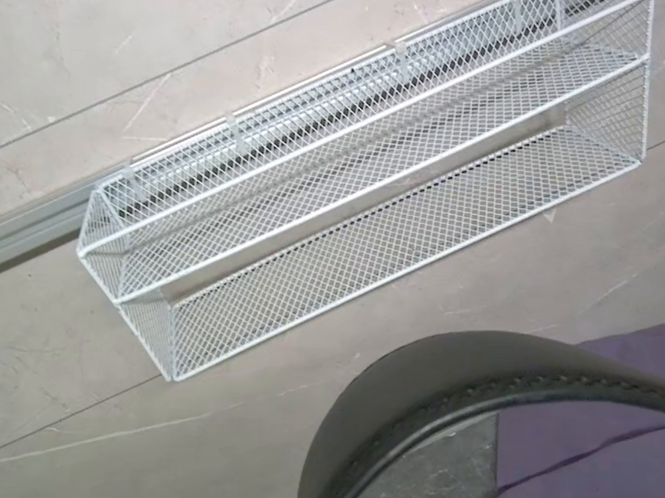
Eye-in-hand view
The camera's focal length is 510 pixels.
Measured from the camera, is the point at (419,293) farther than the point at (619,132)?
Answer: Yep
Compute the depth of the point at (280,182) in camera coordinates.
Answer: 43.3 centimeters
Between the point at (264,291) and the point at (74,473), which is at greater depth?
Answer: The point at (74,473)
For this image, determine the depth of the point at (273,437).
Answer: 60.1 centimeters
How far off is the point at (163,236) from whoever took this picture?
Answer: 41.5 centimeters
